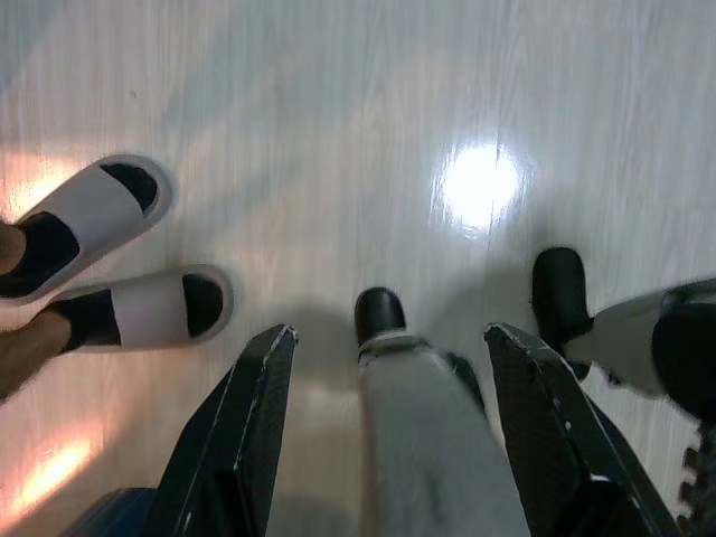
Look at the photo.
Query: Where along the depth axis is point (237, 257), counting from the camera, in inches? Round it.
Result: roughly 24 inches
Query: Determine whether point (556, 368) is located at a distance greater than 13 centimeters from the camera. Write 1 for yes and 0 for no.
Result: 0
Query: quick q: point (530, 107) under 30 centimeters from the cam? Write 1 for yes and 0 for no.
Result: 0
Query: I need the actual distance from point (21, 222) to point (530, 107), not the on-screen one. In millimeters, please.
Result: roughly 617 millimeters
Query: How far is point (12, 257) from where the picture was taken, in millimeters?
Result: roughly 426 millimeters
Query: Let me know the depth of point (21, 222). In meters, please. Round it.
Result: roughly 0.46 meters
